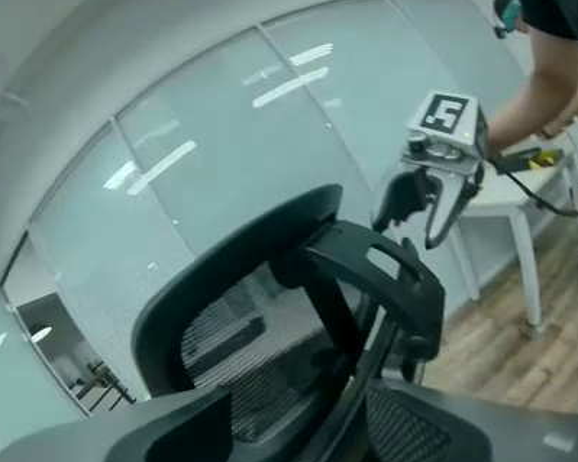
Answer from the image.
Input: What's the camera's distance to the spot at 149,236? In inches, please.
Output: 47 in or so.
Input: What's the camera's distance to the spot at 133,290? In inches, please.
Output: 46 in or so.
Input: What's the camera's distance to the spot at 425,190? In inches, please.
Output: 11 in or so.
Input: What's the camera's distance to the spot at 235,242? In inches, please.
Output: 5 in or so.
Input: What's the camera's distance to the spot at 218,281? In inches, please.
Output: 5 in or so.
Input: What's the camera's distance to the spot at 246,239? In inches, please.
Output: 5 in or so.
